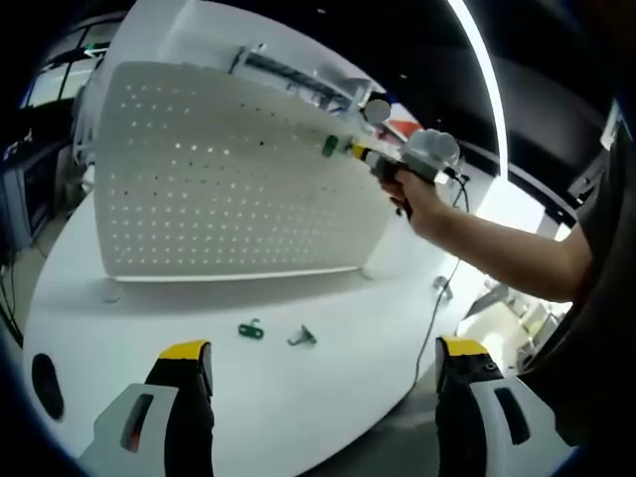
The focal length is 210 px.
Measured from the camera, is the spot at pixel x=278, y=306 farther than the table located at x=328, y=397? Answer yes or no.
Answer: yes
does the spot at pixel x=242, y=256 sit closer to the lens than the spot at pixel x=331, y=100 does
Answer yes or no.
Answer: yes
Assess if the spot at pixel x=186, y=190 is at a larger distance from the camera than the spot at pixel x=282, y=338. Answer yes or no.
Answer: no
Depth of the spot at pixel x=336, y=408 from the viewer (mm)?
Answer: 256
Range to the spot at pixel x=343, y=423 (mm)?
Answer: 233
